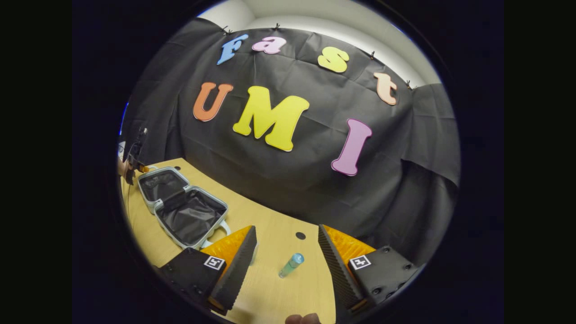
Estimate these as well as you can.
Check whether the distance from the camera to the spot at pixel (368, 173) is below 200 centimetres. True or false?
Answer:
true
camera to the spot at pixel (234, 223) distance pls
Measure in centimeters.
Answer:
53.0 centimetres
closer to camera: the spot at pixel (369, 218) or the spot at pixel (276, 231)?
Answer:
the spot at pixel (276, 231)
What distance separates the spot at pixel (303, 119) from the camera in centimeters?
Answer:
68.7 centimetres
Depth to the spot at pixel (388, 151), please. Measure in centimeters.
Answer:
67.8 centimetres
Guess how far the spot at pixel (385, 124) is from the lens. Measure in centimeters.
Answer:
66.2 centimetres
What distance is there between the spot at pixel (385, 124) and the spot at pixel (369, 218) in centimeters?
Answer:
65.5 centimetres
